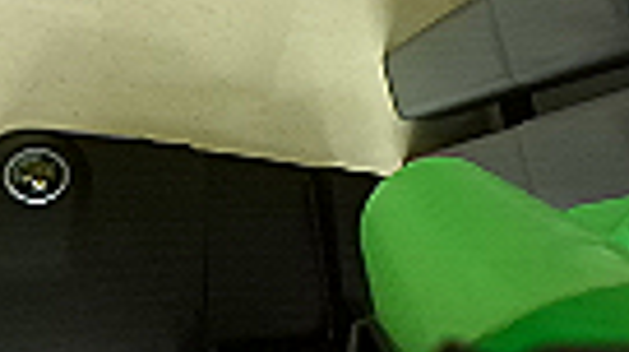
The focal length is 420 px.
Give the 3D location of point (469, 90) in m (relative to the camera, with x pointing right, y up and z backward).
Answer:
(0.330, 0.183, -0.888)

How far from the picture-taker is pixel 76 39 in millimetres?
749

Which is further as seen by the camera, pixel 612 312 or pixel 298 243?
pixel 298 243

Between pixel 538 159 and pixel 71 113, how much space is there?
2.822 feet

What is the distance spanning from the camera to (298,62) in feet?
3.237

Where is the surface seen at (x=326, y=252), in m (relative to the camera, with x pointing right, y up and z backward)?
(0.017, -0.110, -0.610)

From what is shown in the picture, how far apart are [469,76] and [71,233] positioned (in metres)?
0.778

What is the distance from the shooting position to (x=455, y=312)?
0.527 ft

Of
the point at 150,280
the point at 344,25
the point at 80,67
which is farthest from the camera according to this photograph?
the point at 344,25

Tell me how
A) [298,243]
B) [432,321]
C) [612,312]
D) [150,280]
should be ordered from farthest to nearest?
1. [298,243]
2. [150,280]
3. [432,321]
4. [612,312]

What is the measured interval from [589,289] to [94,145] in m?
0.458

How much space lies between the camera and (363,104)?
3.541 ft

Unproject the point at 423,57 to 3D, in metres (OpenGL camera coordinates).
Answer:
(0.249, 0.271, -0.951)

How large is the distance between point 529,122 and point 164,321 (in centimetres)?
71.9

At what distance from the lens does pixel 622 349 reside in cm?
11.2

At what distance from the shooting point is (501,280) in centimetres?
15.7

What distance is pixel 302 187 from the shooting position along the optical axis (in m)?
0.631

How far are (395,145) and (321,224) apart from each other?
55.8 centimetres

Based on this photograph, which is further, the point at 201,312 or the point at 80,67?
the point at 80,67

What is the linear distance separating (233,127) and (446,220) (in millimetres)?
743

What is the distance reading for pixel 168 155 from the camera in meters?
0.489

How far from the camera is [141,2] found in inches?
32.34

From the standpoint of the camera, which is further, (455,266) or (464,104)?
(464,104)
